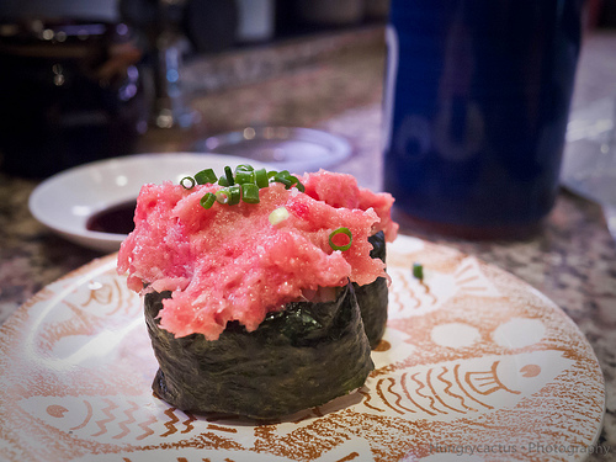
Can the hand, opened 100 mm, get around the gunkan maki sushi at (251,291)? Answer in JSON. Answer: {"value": true}
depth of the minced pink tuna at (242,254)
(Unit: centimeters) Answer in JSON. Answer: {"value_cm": 17.8}
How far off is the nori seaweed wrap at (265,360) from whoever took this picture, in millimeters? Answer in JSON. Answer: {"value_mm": 178}
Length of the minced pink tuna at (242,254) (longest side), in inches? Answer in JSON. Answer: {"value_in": 2.3}
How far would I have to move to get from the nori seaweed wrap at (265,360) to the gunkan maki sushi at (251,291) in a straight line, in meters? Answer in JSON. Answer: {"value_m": 0.016}
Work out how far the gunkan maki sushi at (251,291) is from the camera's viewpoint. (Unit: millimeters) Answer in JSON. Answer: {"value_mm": 171}
